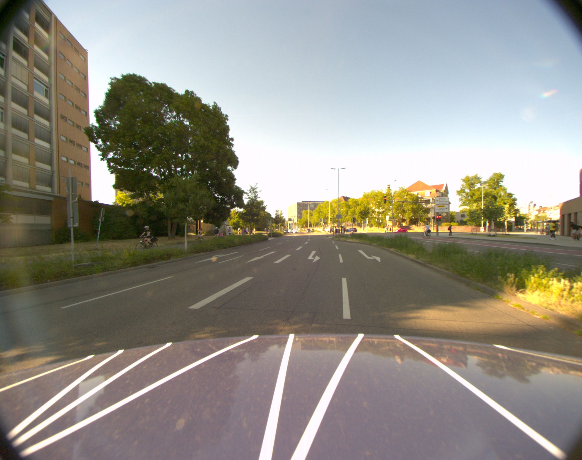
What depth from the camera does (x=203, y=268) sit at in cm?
975

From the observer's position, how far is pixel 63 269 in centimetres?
730

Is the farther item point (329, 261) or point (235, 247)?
point (235, 247)

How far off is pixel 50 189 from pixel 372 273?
51016mm

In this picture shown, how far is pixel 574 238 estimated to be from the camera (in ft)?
59.6

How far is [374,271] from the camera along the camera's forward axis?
7.81 metres

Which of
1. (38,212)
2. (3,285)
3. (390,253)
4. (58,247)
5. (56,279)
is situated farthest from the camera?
(38,212)

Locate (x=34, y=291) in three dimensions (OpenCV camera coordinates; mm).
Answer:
(-7752, 1789, 6154)

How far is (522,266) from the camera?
17.8 ft

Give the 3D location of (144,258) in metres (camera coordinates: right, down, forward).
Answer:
(-7.24, 1.29, 10.05)

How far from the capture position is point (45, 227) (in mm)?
19659

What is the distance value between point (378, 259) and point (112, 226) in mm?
31083

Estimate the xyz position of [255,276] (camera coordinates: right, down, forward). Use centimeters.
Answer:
(-135, 164, 762)

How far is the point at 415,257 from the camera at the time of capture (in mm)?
10434

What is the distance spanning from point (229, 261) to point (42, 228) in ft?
70.8

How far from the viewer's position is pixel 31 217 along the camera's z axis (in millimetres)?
18567

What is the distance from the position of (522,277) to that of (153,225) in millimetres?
38069

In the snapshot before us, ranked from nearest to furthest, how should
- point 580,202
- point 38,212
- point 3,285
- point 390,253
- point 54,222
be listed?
1. point 3,285
2. point 390,253
3. point 38,212
4. point 54,222
5. point 580,202

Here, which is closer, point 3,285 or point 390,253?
point 3,285

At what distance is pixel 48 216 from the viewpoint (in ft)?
65.8

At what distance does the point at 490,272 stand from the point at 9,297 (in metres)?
13.0

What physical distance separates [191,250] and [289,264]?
26.6 ft

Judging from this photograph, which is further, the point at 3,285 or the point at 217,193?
the point at 217,193
